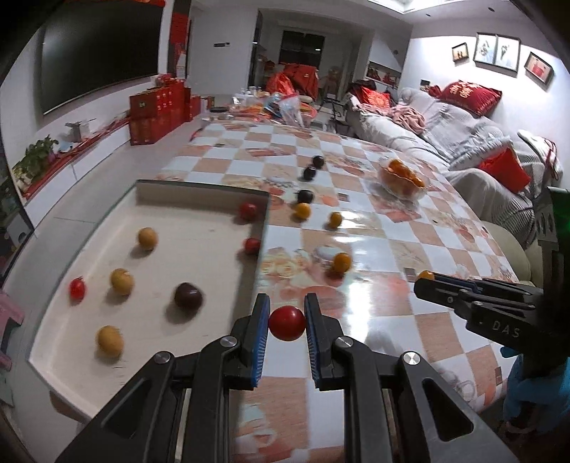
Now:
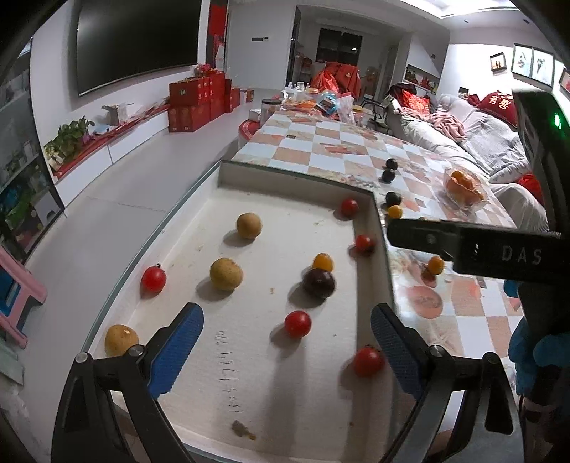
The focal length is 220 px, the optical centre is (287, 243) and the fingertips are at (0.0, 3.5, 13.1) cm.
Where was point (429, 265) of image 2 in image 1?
[334, 263]
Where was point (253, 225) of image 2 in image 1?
[148, 238]
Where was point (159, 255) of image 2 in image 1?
[82, 269]
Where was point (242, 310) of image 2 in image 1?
[132, 311]
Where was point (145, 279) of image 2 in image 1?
[70, 290]
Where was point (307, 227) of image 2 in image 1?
[202, 235]
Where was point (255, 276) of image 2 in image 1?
[146, 283]
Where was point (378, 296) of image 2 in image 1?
[251, 301]
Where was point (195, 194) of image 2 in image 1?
[112, 213]
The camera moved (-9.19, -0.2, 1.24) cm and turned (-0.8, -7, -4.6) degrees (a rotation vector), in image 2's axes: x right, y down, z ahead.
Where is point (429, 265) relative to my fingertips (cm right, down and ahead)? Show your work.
Same point in image 1: (334, 263)
Lens distortion: too large to triangulate
Depth ≈ 22.1 cm
Right of the camera ≈ 16.9 cm
Down from the camera ≈ 2.6 cm
From the fingertips = (right, down, depth) − fingertips = (16.9, 2.6, 22.1) − (0.0, 3.5, 13.1) = (16.9, -0.9, 9.0) cm
Would closing now pinch that exact spot? no
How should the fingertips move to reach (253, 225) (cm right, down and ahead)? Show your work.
Same point in image 1: (148, 238)
Lens distortion: too large to triangulate
Depth ≈ 20.7 cm
Right of the camera = (x − centre x) × depth / focal length = (253 − 287) × 20.7 / 220 = -3.2 cm
Down from the camera = (y − centre y) × depth / focal length = (225 − 243) × 20.7 / 220 = -1.7 cm
From the fingertips = (right, down, depth) − fingertips = (-3.2, -1.7, 20.7) − (0.0, 3.5, 13.1) = (-3.2, -5.2, 7.6) cm
Would closing now pinch that exact spot? no
